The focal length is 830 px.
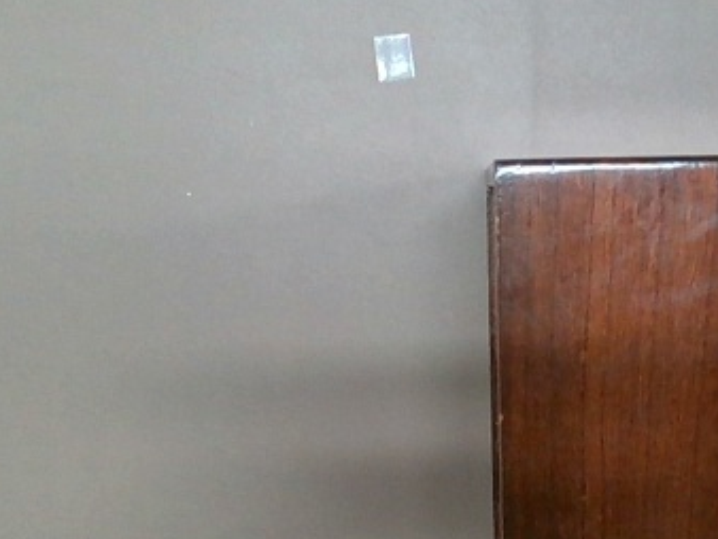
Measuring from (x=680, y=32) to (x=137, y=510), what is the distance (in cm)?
50.2

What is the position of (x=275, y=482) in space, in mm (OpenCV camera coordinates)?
(-58, 152, 592)

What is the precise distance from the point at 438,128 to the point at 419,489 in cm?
25.2

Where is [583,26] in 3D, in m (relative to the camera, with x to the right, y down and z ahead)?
(0.148, -0.161, 0.534)

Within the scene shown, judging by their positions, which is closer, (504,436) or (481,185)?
(504,436)

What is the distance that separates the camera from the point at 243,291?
581 millimetres

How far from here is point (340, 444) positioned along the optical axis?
1.913 feet

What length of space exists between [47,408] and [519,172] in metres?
0.410

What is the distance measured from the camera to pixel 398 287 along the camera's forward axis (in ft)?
1.859

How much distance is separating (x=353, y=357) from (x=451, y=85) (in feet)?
0.644

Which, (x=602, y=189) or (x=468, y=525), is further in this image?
(x=468, y=525)

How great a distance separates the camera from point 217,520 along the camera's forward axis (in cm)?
60.0

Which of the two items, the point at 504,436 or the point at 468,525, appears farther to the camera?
the point at 468,525

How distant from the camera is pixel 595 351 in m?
0.348

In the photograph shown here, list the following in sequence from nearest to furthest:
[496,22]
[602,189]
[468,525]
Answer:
1. [602,189]
2. [496,22]
3. [468,525]

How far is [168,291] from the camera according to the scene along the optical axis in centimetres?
58.8

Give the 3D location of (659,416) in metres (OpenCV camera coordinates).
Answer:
(0.132, 0.065, 0.347)

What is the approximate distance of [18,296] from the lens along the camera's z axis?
60.1 cm

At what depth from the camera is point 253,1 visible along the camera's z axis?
1.838 ft

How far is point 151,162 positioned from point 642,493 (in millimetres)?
389

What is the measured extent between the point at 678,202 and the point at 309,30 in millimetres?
305

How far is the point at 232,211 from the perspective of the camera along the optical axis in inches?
22.69

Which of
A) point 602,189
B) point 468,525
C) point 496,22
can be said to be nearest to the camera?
point 602,189
